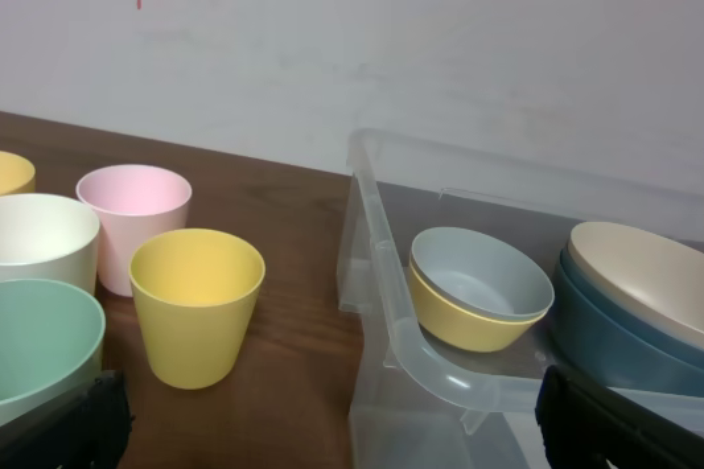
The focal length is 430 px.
(1) If I widen the canvas only on the side where the yellow cup near (x=197, y=270) lies relative to the gripper, do I extend the right or left edge?
Solution: left
(2) Between saying the yellow bowl near (x=464, y=329) is on the photo's right and saying it is on the photo's left, which is accurate, the second or the first?
Solution: the first
(3) If the yellow cup near (x=197, y=270) were reflected across the gripper in the camera view, which side of the gripper would it end up on, right or left?
Solution: right
